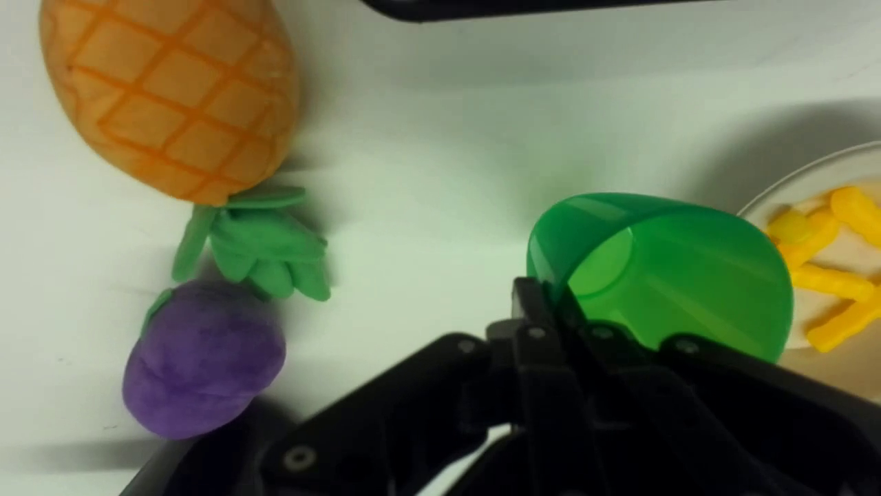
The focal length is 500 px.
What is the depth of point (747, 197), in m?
0.251
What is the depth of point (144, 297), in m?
0.285
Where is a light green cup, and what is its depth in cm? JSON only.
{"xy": [688, 275], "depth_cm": 19.4}
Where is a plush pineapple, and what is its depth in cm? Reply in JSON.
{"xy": [173, 97], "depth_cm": 17.3}
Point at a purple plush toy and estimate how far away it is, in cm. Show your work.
Pixel: (204, 359)
Edge pixels: (152, 313), (247, 406)
Size in the image = sqrt((247 - 152)^2 + (406 - 313)^2) = 133 px
True size ≈ 6.5 cm
Depth = focal length * true size / size in the image = 500 * 6.5 / 133 = 24.4 cm
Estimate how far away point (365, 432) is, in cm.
9.2
